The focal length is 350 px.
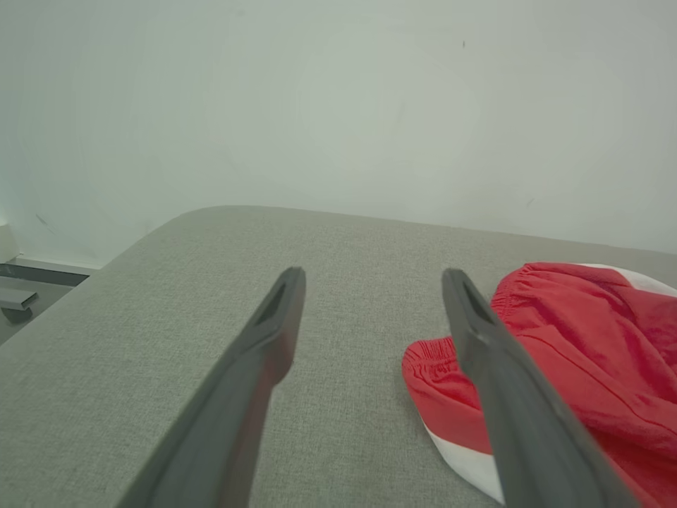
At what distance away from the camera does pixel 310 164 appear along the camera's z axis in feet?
2.175

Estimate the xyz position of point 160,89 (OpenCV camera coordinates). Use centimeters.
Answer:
(-32.2, -29.9, 64.2)

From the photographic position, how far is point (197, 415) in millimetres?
64

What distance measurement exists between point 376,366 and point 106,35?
734mm

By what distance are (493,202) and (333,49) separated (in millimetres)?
394

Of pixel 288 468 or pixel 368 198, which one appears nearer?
pixel 288 468

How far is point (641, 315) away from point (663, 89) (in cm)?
51.9

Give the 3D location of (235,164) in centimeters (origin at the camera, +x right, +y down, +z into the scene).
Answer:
(-19.9, -17.4, 68.5)

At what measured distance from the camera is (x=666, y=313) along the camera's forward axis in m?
0.239

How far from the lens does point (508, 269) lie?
36.5 cm

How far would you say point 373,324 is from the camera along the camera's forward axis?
0.934ft

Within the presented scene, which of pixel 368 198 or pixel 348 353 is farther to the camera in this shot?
pixel 368 198

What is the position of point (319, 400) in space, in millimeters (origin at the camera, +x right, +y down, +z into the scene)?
(-13, 98, 226)

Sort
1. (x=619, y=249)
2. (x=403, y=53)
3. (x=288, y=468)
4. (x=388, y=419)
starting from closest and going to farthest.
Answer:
(x=288, y=468)
(x=388, y=419)
(x=619, y=249)
(x=403, y=53)

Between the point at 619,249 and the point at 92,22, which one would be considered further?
the point at 92,22

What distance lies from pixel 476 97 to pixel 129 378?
2.019 ft

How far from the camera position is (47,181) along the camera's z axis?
0.763 metres

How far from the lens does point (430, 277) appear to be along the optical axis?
344mm

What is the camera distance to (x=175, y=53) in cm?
61.1

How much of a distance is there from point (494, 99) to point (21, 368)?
68.5 centimetres

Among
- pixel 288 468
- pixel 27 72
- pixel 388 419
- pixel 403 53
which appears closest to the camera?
pixel 288 468

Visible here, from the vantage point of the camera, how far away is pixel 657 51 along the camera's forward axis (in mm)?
499

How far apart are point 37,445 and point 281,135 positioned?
0.564 metres
